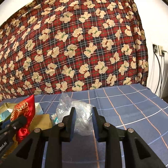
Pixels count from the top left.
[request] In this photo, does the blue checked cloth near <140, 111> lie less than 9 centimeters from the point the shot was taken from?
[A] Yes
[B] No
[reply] B
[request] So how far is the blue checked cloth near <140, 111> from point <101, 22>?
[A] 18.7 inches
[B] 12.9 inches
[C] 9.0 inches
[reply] A
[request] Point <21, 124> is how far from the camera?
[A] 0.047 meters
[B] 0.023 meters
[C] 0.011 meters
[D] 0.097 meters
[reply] D
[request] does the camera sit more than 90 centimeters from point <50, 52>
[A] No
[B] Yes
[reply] A
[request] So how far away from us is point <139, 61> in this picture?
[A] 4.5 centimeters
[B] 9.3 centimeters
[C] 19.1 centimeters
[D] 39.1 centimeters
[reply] D
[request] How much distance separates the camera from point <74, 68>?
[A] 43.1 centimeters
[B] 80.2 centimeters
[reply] A
